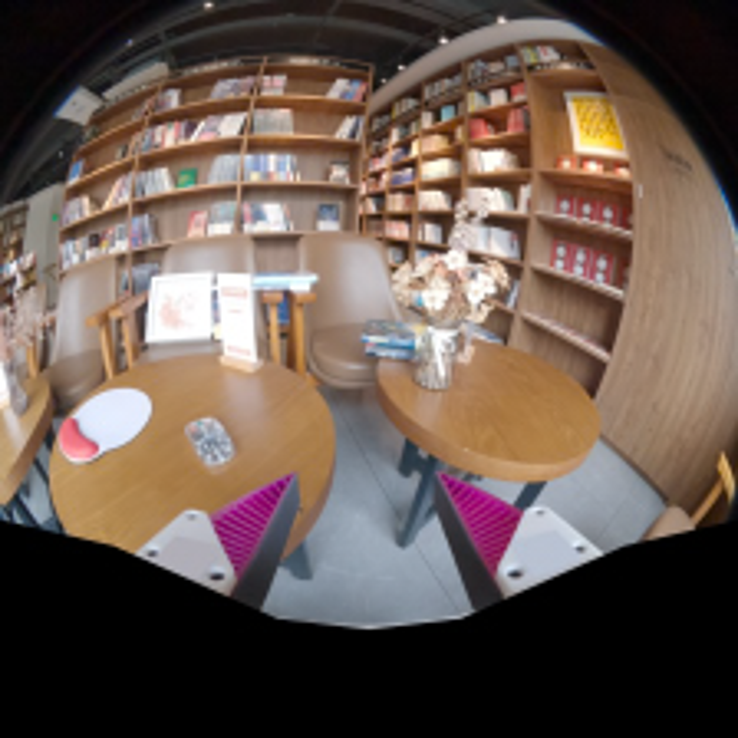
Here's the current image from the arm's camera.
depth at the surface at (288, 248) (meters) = 2.172
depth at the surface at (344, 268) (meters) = 1.284
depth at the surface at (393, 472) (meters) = 1.104
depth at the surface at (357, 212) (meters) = 2.012
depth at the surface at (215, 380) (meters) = 0.568
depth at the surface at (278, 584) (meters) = 0.618
